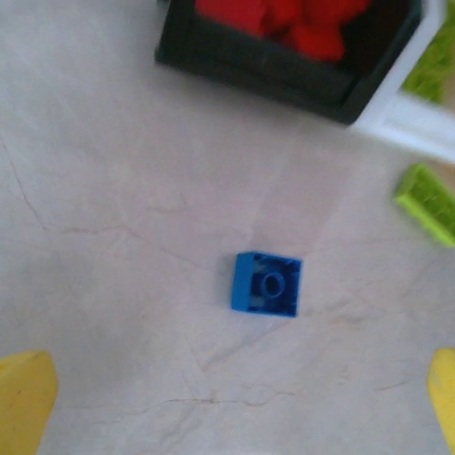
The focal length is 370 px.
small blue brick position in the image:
(266, 283)
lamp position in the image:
No lamp in this image
